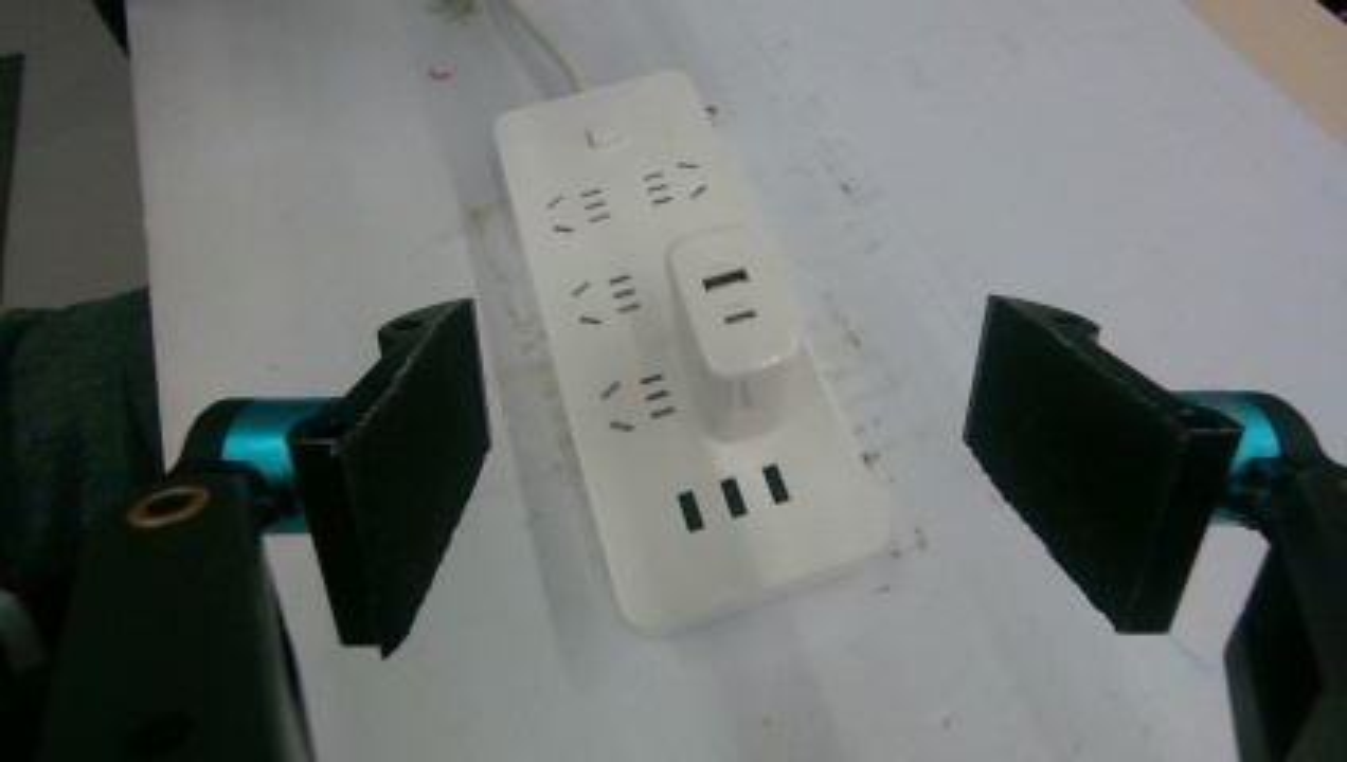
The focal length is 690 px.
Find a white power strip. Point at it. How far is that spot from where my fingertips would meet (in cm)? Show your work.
Where the fingertips would meet: at (727, 420), depth: about 11.2 cm
White power strip: at (741, 512), depth: about 21.2 cm
Forward = object depth - fingertip depth = 21.2 - 11.2 = 10.0 cm
Right of the fingertips: about 1.2 cm
Down from the fingertips: about 3.4 cm
Distance = sqrt(forward^2 + right^2 + down^2) = sqrt(10.0^2 + 1.2^2 + 3.4^2) = 10.6 cm
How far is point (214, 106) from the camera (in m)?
0.34
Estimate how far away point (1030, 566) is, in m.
0.23
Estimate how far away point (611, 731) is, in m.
0.21
